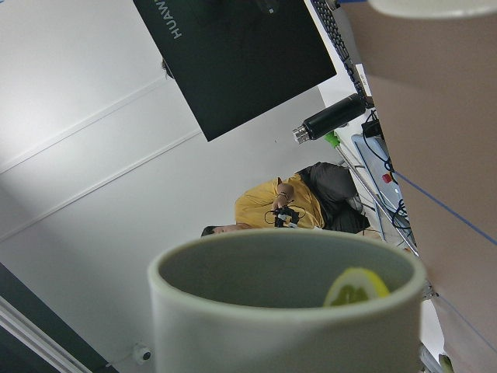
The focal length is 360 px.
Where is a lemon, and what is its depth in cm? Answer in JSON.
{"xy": [356, 288], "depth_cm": 16.0}
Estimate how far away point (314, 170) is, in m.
2.06
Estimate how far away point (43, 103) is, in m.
2.45
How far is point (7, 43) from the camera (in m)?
2.31
